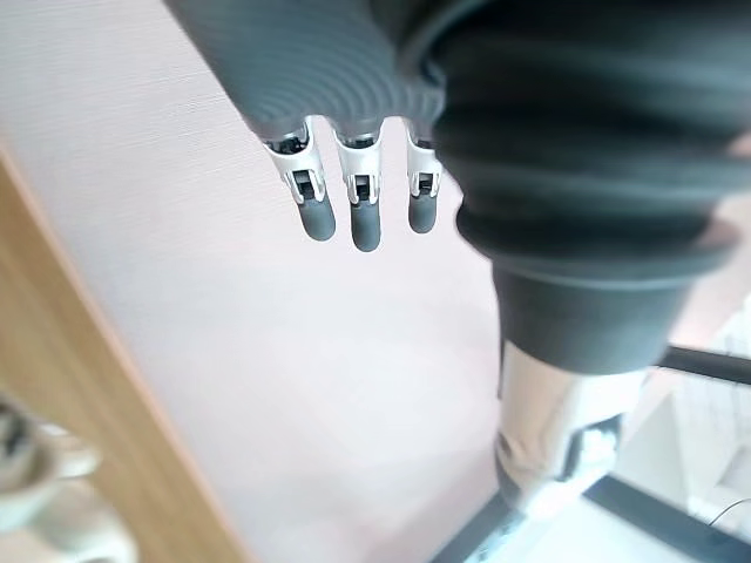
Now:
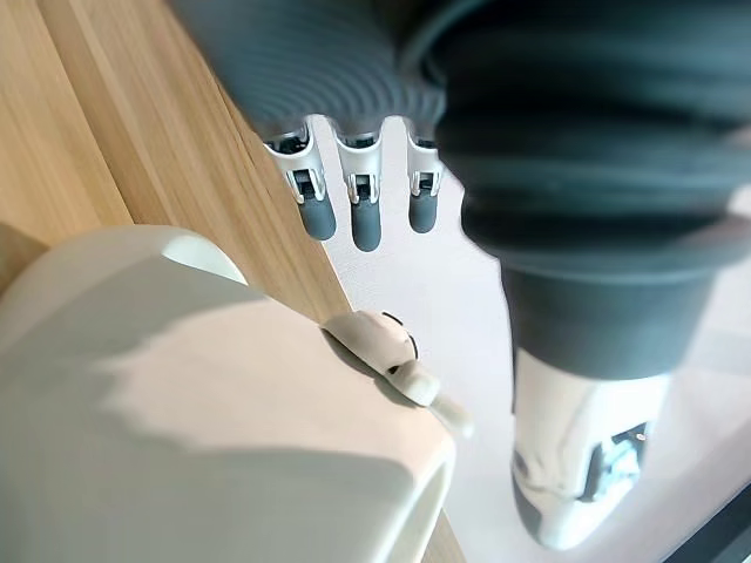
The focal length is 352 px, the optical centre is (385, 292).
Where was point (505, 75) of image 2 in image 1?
on the gripper
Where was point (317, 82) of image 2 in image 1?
on the gripper
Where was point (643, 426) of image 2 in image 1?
on the gripper
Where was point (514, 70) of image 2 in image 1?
on the gripper
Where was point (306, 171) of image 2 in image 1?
on the gripper
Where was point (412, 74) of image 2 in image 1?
on the gripper
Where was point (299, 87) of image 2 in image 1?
on the gripper
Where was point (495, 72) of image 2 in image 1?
on the gripper
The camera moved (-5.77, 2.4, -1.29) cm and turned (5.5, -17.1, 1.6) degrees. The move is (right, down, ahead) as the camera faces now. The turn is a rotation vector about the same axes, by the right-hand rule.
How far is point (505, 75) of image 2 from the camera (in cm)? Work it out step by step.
Same point in image 1: it moves with the camera, so can't triangulate
Estimated depth ≈ 4.9 cm
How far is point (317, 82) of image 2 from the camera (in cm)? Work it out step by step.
Same point in image 1: it moves with the camera, so can't triangulate
Estimated depth ≈ 6.2 cm
